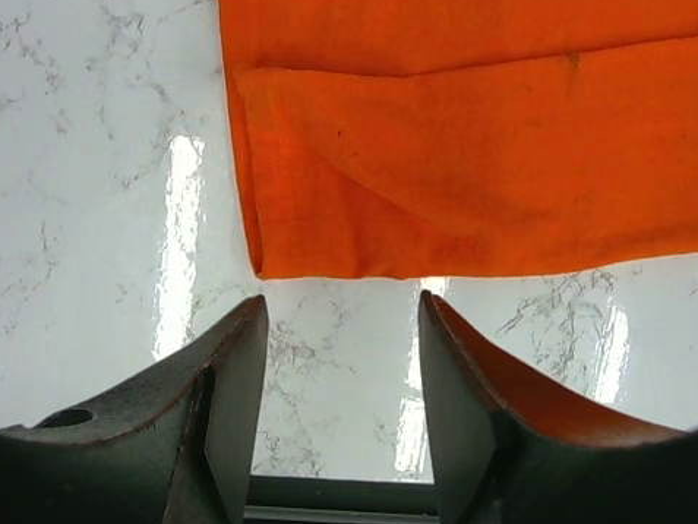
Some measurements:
[request] What's the as-the-crow-flies distance from pixel (109, 274) to pixel (145, 419) (inches)?
[reply] 9.3 inches
[request] How far would I have to move to get from pixel (448, 391) to pixel (588, 412) in a straight line (inches)?
[reply] 1.3 inches
[request] For this image, determine the depth of pixel (109, 274). Use inches.
[reply] 11.4 inches
[request] Please tell me the depth of pixel (101, 189) as seen from the camera. Use inches.
[reply] 11.1 inches
